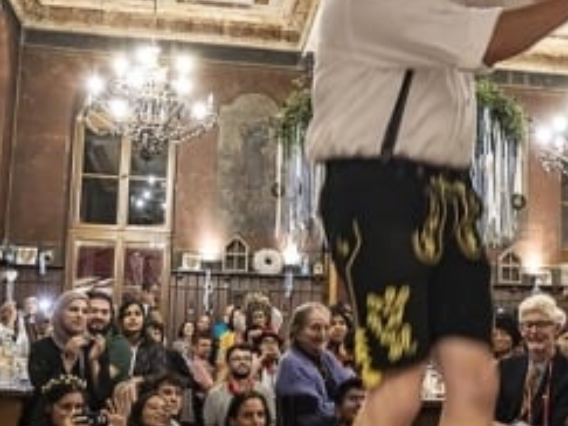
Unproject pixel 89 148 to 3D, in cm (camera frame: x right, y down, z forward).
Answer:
(-242, -80, 1203)

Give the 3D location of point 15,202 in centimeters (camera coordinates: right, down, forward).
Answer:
(-325, -12, 1170)

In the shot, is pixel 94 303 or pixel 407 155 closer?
pixel 407 155

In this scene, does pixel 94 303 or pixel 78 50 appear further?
pixel 78 50

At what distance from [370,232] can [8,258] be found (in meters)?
10.0

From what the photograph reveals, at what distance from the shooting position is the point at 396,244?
1.79 metres

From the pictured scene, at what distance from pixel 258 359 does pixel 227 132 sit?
639 cm

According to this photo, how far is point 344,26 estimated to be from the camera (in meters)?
1.82

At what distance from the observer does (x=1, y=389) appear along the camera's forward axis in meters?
4.52

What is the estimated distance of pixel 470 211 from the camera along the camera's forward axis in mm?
1880

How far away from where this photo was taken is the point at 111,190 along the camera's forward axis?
12.0 metres

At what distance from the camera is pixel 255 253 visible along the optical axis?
1175 cm

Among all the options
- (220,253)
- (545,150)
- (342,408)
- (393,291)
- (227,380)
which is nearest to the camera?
(393,291)

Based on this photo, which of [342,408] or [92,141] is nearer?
[342,408]

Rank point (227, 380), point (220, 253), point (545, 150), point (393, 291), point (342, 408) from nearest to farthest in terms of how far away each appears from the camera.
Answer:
1. point (393, 291)
2. point (342, 408)
3. point (227, 380)
4. point (545, 150)
5. point (220, 253)

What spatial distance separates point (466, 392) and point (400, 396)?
0.13 meters

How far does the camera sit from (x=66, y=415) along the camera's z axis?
433 cm

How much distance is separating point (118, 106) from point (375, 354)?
7544 mm

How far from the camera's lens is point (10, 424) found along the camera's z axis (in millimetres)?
4432

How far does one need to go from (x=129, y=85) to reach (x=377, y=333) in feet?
24.7

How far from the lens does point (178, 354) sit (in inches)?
250

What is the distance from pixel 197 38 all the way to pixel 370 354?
35.6 ft

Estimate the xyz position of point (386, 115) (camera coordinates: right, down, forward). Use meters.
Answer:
(0.20, -0.19, 1.81)
